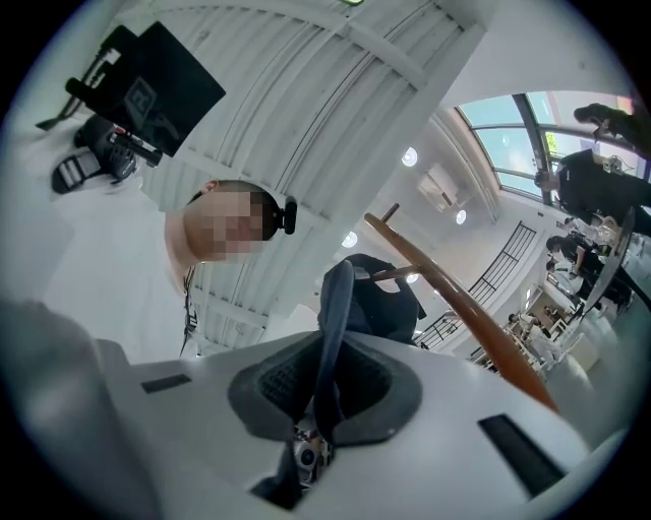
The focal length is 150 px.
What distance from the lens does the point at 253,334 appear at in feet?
9.453

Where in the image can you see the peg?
[400,274]

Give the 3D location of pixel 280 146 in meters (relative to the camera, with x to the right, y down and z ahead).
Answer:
(-0.485, -1.176, 1.395)

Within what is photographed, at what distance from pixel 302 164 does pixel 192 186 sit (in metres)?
1.402

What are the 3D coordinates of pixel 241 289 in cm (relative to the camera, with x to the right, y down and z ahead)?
(-137.8, 54.3, 230.3)

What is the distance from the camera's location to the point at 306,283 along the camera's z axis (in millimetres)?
2010

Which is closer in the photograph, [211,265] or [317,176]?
[317,176]

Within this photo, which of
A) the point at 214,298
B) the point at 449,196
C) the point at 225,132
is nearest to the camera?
the point at 225,132

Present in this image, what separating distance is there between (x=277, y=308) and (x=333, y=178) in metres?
2.059

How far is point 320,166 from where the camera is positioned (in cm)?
153.6

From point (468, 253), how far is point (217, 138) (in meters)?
7.991

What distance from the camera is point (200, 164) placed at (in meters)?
1.312

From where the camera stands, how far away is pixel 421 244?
568.8 centimetres

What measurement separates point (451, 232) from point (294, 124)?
22.069ft

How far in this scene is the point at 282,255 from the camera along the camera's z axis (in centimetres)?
204.7

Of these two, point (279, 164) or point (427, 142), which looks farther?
point (427, 142)

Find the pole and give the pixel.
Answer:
(463, 306)

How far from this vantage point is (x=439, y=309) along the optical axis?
5809mm

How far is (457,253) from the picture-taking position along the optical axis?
209.45 inches
